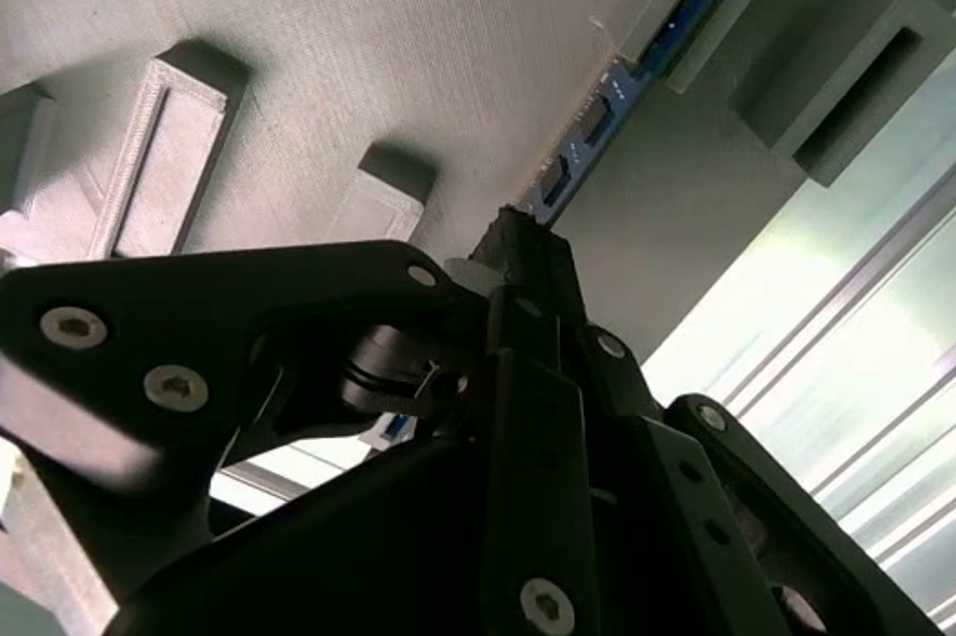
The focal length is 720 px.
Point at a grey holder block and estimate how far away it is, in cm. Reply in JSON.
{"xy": [882, 37], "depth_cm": 12.5}
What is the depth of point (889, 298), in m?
0.18
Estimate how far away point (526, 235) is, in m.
0.15
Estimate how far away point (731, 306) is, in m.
0.19
